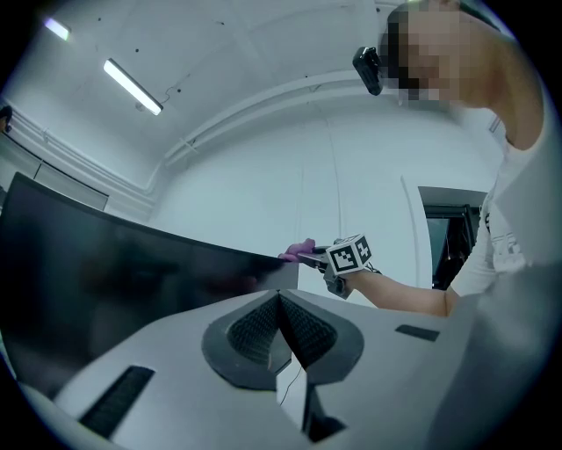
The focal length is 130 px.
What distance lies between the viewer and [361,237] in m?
0.264

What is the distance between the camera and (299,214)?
3.433 feet

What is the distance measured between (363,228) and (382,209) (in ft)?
0.669

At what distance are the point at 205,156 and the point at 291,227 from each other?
2.227 m

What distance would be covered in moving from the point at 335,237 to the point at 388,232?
372 millimetres

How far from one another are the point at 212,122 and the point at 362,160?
1880mm

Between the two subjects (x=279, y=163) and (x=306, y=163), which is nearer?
(x=306, y=163)

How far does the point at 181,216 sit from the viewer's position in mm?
1817

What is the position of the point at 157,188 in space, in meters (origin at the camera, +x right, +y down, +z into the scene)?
(-2.750, -0.835, 2.334)

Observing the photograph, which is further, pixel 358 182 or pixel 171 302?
pixel 358 182

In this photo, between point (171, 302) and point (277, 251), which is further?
point (277, 251)

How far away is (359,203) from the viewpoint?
2.882ft

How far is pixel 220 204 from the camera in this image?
4.878ft

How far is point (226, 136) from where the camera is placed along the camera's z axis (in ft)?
6.774

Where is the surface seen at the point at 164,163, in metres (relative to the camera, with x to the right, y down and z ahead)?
(-2.457, -1.342, 2.176)

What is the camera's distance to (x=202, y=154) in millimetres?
2264

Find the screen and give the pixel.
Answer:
(124, 272)

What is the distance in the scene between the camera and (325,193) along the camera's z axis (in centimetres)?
101.2
